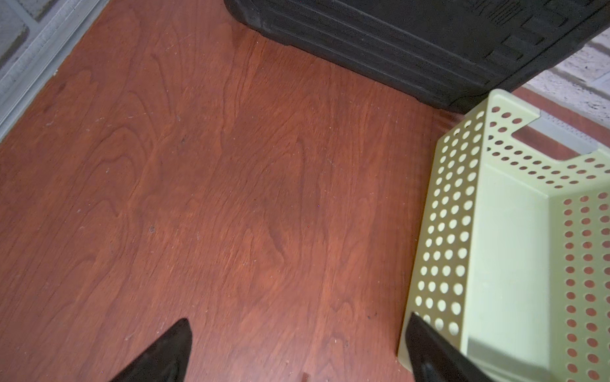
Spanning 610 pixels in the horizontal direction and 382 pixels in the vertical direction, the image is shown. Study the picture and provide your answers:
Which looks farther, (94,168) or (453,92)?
(453,92)

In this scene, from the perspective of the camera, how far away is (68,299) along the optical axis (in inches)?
7.30

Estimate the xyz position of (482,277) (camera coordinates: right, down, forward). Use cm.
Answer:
(21.6, 9.9, 27.1)

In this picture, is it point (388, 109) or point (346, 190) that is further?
point (388, 109)

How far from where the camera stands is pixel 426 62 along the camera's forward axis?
27.2 cm

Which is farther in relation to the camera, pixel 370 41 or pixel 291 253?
pixel 370 41

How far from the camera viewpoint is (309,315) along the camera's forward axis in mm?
223

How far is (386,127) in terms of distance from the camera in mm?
306

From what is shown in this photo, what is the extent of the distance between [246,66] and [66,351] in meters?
0.318

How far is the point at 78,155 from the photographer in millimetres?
217

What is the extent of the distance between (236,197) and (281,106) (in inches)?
4.85

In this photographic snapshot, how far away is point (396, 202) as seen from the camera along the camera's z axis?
27.8 cm

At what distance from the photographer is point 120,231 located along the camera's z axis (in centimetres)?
20.7

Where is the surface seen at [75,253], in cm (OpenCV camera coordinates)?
(-20.8, 5.3, 19.5)

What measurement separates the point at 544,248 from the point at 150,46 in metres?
0.560

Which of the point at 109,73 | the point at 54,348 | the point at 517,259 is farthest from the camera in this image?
the point at 517,259

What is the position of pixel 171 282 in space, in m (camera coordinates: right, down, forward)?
(-0.126, 0.081, 0.205)

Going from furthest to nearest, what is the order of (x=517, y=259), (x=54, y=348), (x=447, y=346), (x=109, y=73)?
(x=517, y=259) → (x=109, y=73) → (x=54, y=348) → (x=447, y=346)

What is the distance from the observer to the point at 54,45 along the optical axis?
25.8cm

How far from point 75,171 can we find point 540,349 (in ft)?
1.779

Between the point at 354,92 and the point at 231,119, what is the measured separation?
170mm

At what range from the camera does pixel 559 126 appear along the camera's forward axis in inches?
9.77

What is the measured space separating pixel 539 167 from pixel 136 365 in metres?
0.436
